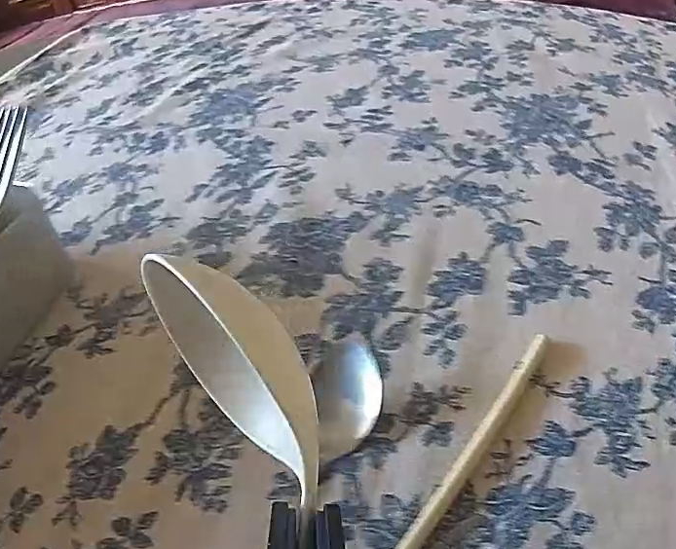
- point [297, 154] distance to camera: 376 mm
- more distant of point [511, 517] / point [129, 214]: point [129, 214]
- point [187, 189] camera depth: 366 mm
- point [425, 277] range from camera: 274 mm
- camera depth of point [215, 156]: 392 mm
- distance camera to point [385, 59]: 483 mm
- Distance (point [187, 189], point [215, 156]): 39 mm
